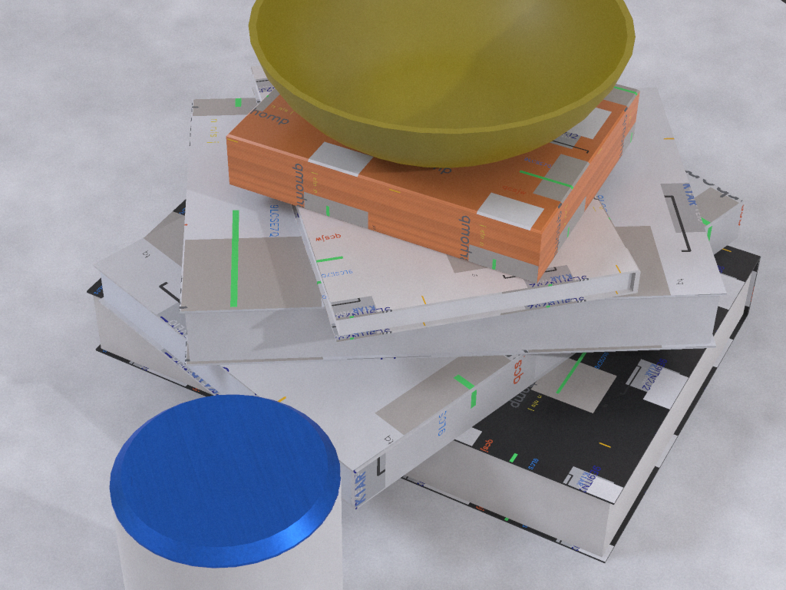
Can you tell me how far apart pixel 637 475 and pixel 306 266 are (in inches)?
6.13

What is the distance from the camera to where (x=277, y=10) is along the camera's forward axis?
627mm

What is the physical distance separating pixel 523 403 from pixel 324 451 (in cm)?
14.4

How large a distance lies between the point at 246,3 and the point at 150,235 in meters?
0.295

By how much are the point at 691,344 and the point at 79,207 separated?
0.323 m

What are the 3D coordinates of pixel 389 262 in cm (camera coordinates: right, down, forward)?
(-0.1, -1.2, 60.0)

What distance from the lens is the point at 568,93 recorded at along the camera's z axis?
2.040ft

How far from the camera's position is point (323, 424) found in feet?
1.939

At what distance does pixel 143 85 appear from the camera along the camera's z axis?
0.863m

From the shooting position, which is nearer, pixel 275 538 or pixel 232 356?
pixel 275 538

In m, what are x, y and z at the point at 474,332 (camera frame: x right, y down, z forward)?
(0.032, 0.015, 0.614)

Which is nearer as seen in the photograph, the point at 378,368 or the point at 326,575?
the point at 326,575

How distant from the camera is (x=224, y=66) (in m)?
0.879

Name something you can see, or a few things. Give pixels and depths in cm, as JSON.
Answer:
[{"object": "bowl", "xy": [443, 71], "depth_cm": 64.7}]

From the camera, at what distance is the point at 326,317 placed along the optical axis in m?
0.604

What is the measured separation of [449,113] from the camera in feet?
2.049

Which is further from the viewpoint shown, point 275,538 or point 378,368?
point 378,368

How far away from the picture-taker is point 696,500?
2.096 feet
